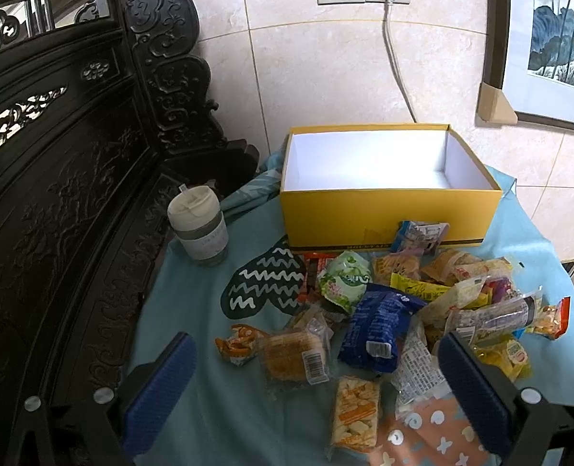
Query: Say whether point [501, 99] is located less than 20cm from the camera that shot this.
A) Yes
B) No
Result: B
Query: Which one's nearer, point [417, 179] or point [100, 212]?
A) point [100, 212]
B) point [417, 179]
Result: A
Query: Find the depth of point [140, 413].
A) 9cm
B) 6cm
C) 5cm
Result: B
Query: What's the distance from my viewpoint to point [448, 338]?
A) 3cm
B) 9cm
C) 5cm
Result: B
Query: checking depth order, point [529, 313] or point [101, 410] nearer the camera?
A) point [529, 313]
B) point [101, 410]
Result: B
